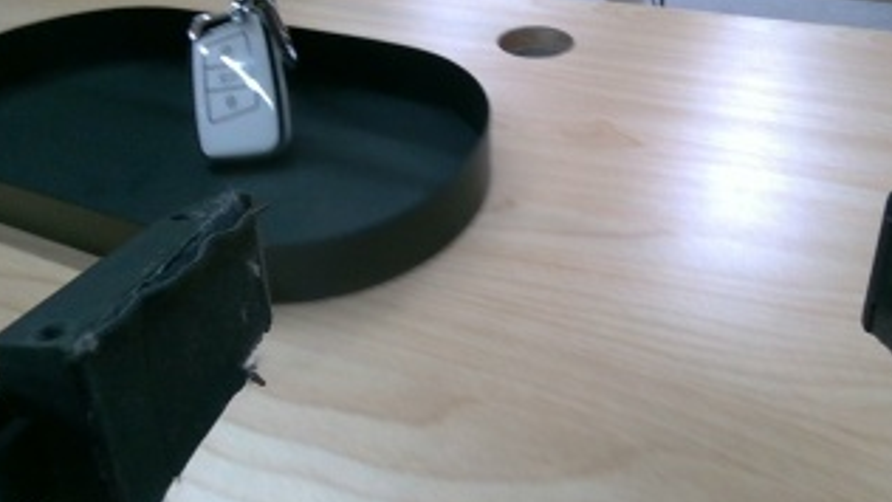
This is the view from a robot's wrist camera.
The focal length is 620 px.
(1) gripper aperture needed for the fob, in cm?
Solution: 4.0
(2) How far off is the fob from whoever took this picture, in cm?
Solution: 27.6
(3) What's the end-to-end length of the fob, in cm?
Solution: 6.6
